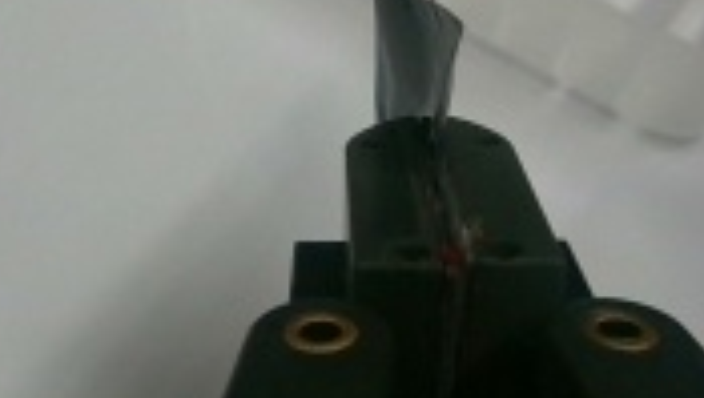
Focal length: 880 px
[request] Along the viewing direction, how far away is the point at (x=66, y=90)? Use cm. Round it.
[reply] Depth: 31 centimetres.
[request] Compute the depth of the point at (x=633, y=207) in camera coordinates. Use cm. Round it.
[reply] 30 centimetres from the camera.
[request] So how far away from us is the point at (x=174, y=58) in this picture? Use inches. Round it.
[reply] Roughly 13 inches.
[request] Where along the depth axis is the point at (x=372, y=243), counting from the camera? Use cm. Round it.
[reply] Somewhere near 8 centimetres.
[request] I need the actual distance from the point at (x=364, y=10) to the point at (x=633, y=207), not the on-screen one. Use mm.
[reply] About 127 millimetres.
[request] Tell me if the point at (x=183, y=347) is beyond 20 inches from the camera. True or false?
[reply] false
